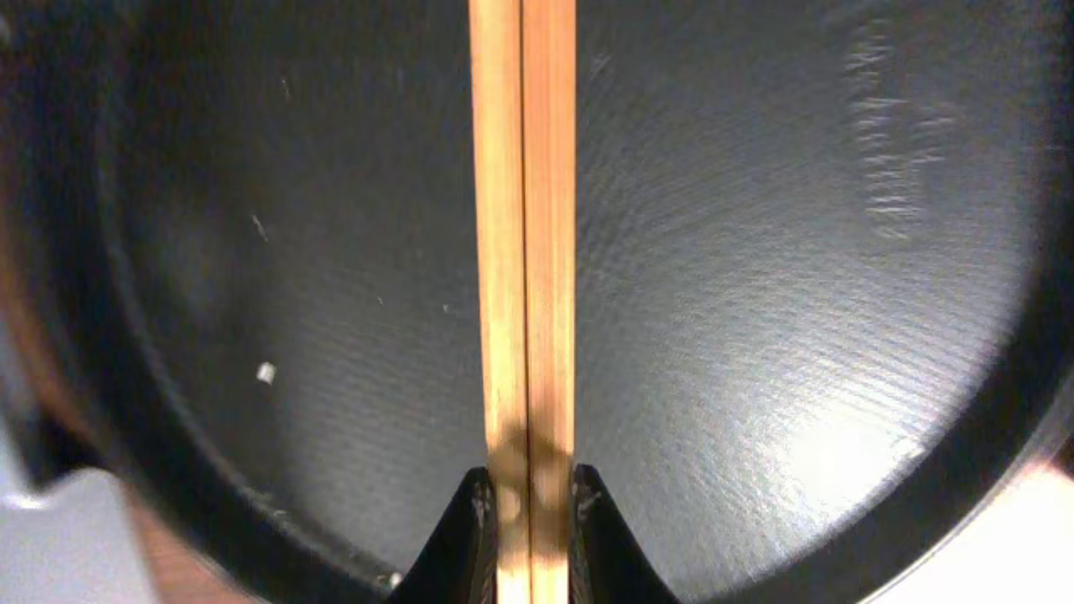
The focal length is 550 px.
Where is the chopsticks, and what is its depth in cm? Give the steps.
Location: (522, 220)
Edge pixels: (480, 302), (574, 302)
Size in the image = 574 − 480 = 94 px
True size ≈ 1.6 cm
Distance = focal length × true size ÷ size in the image = 550 × 1.6 ÷ 94 = 9.4 cm
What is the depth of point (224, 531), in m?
0.20
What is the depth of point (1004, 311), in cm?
20.7
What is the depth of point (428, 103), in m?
0.18
